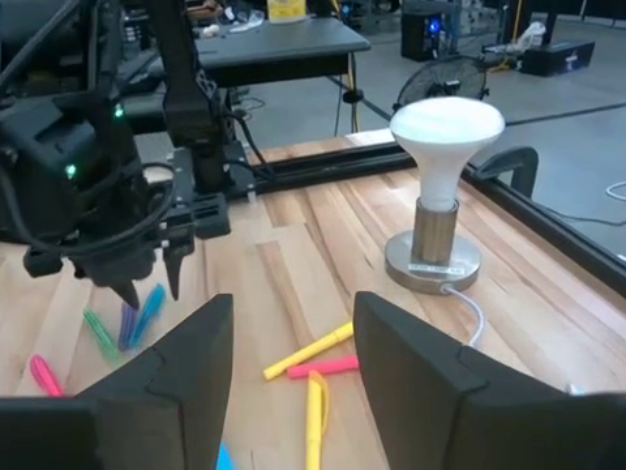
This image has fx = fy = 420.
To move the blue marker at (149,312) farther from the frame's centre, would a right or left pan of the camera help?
right

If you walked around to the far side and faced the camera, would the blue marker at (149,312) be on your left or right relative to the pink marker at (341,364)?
right

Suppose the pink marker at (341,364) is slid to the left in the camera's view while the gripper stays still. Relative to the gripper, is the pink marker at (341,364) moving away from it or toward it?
toward it

